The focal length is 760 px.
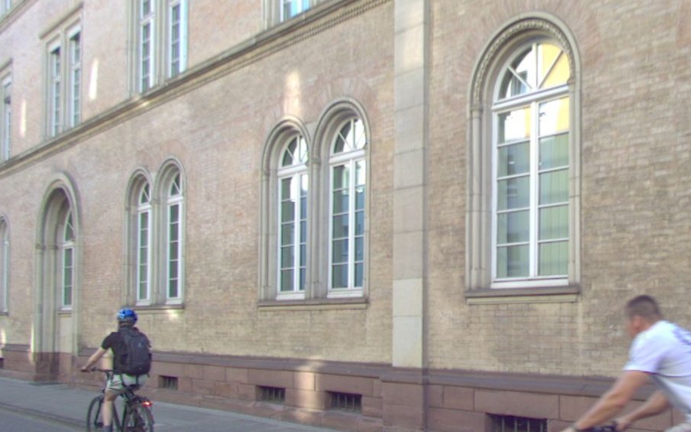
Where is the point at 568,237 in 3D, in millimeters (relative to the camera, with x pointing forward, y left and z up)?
(8113, -2461, -211)

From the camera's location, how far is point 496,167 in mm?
8441

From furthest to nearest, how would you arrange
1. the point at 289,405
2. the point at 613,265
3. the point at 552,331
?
the point at 289,405, the point at 552,331, the point at 613,265

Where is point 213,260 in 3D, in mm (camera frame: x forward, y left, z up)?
(13645, 2249, -782)

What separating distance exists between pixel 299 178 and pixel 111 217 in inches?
265

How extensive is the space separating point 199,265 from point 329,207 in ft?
11.9

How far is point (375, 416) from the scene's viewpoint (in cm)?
971

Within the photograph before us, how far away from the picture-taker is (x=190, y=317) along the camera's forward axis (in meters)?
14.1

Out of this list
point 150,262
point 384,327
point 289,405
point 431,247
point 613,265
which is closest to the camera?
point 613,265

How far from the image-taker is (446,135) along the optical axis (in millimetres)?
8826

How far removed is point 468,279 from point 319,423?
356cm

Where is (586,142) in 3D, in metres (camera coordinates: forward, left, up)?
(7.19, -2.35, 0.71)

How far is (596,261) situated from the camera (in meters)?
6.96

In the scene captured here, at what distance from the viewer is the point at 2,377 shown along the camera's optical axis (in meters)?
22.3

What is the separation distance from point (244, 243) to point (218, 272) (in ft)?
3.15

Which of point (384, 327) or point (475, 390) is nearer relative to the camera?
point (475, 390)

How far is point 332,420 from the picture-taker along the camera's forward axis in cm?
1030

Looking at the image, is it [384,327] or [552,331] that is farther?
[384,327]

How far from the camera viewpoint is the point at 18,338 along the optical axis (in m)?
21.9

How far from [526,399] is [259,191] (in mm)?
6465

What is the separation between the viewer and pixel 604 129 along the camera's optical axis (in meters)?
7.05

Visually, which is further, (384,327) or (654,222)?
(384,327)

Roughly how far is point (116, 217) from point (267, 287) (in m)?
6.04
